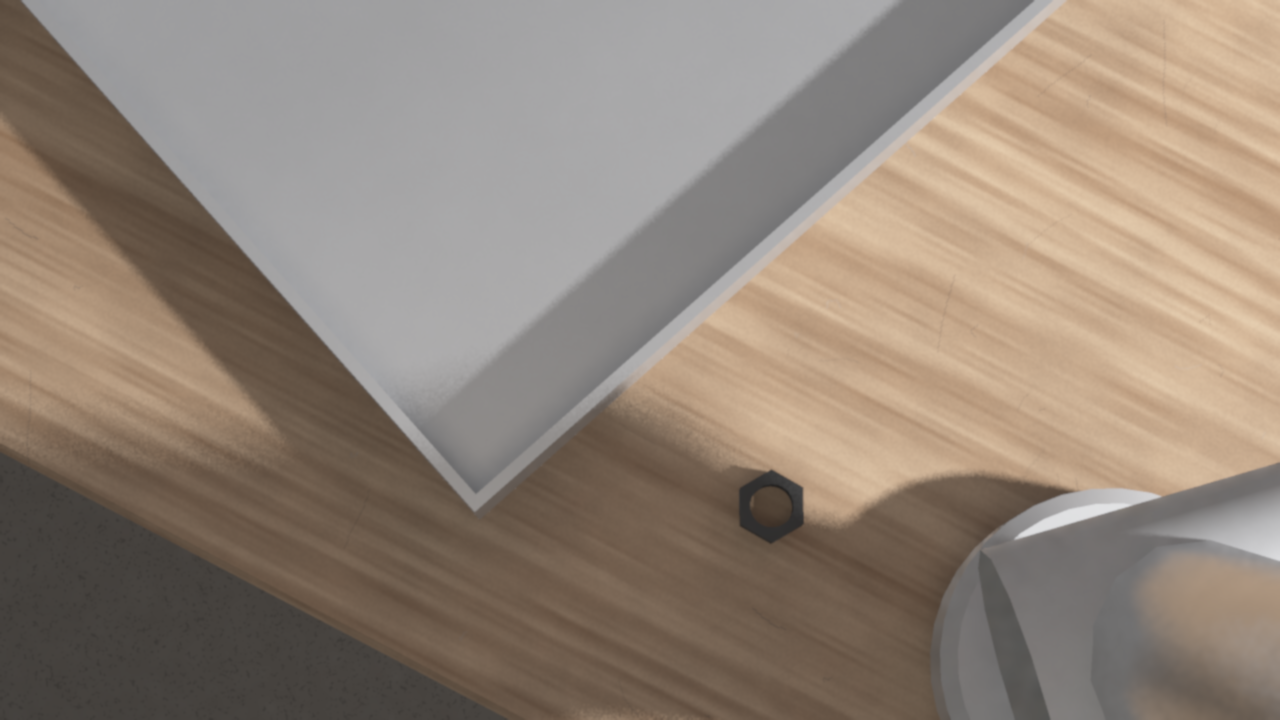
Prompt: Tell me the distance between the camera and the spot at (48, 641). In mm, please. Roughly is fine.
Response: 1475

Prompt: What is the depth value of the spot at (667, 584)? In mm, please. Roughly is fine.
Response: 862

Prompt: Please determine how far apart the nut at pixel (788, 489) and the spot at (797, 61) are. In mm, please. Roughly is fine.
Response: 111

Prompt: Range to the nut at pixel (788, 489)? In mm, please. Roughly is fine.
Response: 856

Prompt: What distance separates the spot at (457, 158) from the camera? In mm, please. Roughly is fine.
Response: 871

